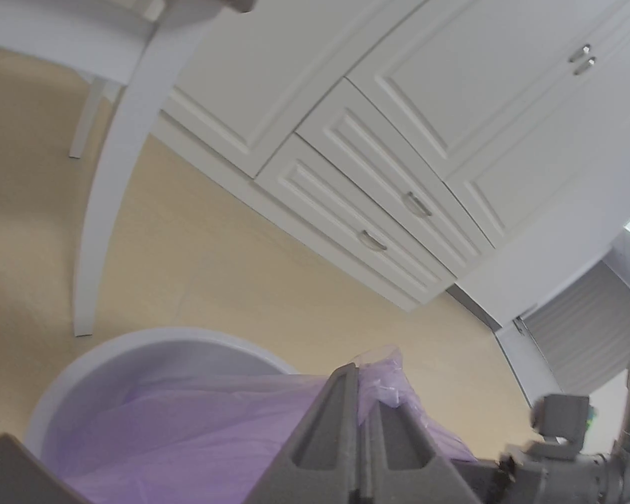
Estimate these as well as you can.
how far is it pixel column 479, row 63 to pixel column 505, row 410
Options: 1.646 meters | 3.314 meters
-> 1.646 meters
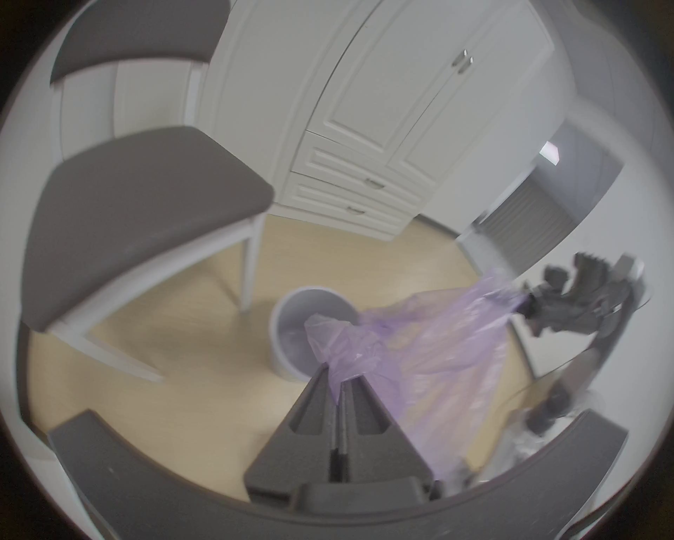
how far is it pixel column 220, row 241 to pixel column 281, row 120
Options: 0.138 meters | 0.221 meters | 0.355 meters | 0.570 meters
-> 0.570 meters
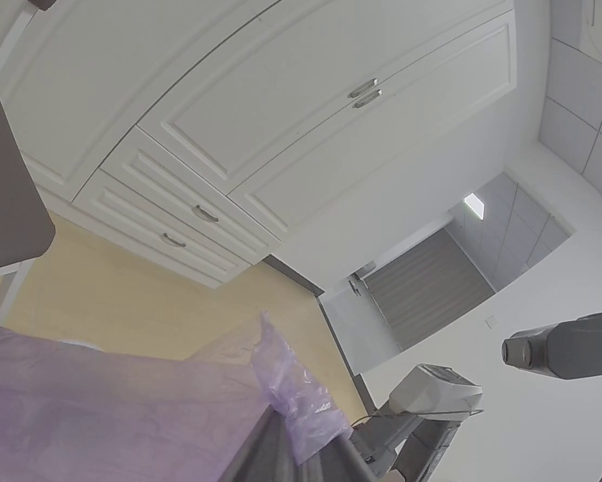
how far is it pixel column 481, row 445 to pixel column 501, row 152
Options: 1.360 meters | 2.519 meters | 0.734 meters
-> 2.519 meters
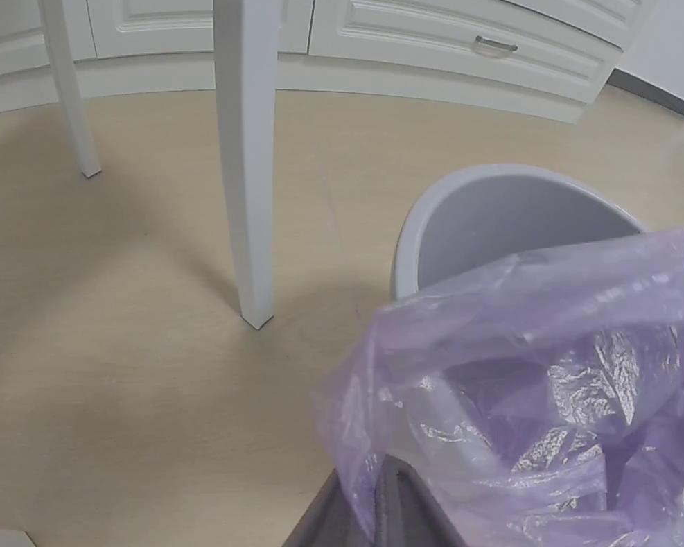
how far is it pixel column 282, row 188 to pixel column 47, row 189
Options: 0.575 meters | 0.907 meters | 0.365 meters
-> 0.365 meters
